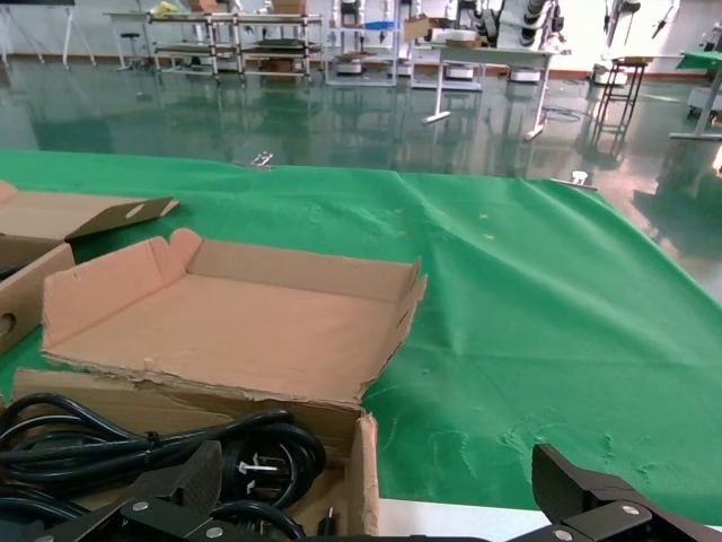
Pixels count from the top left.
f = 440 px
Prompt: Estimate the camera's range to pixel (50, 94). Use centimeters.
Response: 401.6 centimeters

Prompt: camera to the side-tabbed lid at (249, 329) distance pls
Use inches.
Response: 14.2 inches

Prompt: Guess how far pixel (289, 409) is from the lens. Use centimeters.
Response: 26.2 centimeters

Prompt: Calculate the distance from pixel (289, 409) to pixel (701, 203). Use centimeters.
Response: 284.2 centimeters

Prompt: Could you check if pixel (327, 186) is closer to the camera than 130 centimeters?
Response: yes

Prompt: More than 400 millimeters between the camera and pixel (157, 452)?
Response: no

